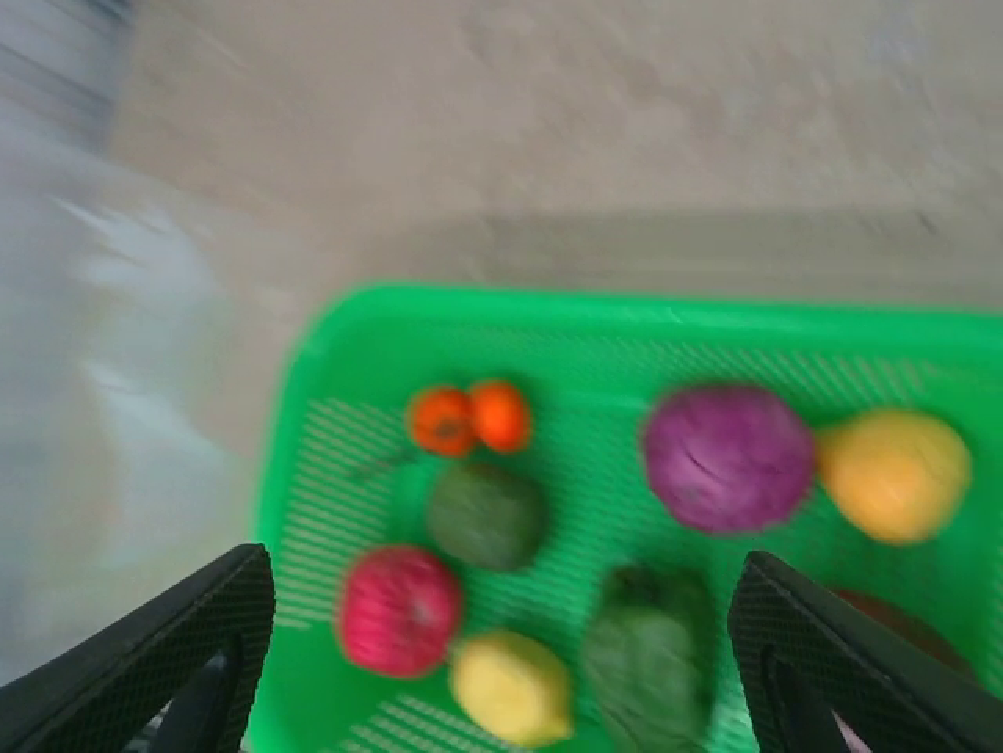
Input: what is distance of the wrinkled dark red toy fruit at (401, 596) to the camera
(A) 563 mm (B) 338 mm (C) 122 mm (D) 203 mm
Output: B
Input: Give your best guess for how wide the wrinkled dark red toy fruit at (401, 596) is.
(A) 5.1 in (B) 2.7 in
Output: B
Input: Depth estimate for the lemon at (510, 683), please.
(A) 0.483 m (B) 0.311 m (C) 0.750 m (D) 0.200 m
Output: B
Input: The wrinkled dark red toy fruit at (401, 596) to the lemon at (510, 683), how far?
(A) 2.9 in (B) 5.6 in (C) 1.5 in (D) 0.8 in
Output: A
